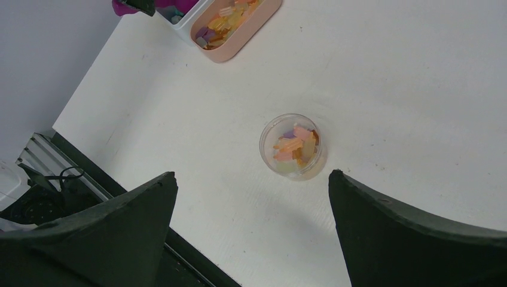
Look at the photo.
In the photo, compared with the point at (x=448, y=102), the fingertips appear lower.
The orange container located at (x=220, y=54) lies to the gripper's left.
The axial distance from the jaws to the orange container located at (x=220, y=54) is 13.5 inches.
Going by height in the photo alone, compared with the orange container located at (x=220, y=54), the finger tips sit lower.
